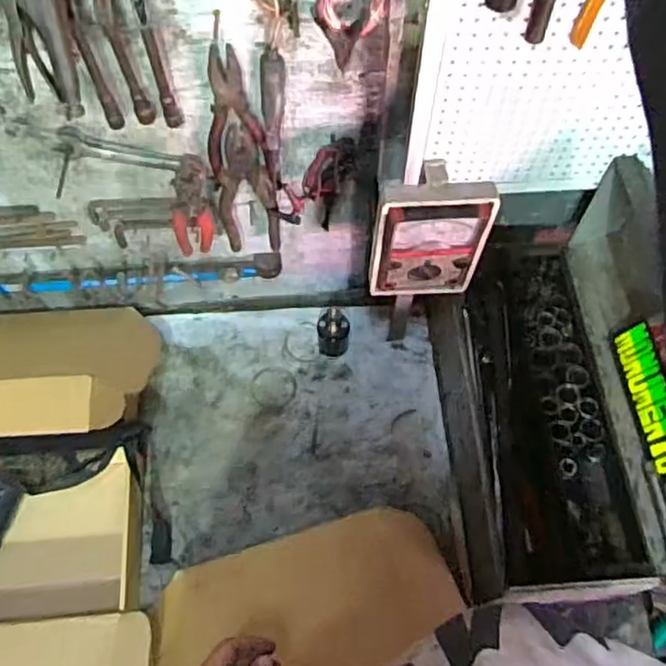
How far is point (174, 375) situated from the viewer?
1010 millimetres

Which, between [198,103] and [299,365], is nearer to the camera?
[198,103]

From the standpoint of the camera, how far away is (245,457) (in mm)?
931

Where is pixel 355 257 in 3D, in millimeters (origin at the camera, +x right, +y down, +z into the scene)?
(32, -111, 944)

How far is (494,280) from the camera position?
984 mm

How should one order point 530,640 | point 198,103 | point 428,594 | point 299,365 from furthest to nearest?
point 299,365, point 428,594, point 198,103, point 530,640

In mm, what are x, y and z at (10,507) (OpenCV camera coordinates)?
(-455, 246, 908)

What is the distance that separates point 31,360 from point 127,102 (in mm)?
442

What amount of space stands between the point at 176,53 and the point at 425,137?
29.6 cm

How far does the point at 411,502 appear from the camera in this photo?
0.924m

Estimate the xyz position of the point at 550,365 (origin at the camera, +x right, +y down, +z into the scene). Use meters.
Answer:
(0.302, 0.044, 0.892)

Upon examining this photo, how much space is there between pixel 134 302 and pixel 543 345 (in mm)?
607

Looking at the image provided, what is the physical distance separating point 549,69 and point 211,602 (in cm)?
71.9

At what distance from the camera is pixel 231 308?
1.032m

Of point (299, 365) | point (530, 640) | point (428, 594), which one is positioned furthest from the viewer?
point (299, 365)

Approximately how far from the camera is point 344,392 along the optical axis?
100.2 centimetres

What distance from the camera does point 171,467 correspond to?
0.944 meters

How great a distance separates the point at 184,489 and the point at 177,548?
8.1 cm

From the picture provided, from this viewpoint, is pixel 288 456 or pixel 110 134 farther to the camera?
pixel 288 456

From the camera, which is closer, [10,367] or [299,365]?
[10,367]

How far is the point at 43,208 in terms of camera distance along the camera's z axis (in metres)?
0.811

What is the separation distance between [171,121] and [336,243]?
30.7 cm

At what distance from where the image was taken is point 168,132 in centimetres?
71.4
